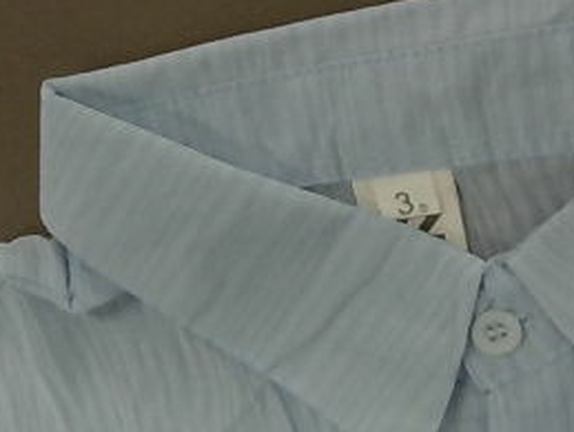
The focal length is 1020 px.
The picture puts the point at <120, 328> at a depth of 285 mm.
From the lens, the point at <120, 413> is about 293 mm away.
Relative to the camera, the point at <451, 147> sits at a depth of 248 mm.
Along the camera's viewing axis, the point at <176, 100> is 263 mm out.
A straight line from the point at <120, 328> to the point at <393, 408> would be 78 mm long.
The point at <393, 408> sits 268 mm from the camera.
